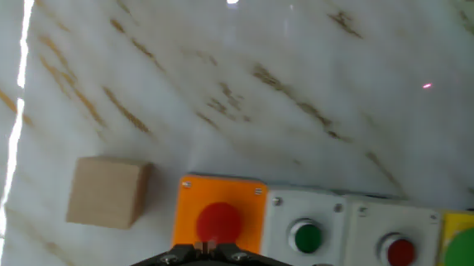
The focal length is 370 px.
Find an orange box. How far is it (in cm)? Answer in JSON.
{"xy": [220, 222], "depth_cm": 30.9}
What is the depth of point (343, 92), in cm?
39.2
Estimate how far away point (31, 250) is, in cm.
39.9
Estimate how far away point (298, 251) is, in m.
0.311
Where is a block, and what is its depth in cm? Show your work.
Position in the image: (107, 192)
Opposite edges: (72, 186), (145, 197)
Apparent size = sqrt((145 - 72)**2 + (197 - 186)**2) = 74 px
Actual size ~ 7.1 cm
Depth = focal length * actual size / apparent size = 370 * 7.1 / 74 = 35.5 cm
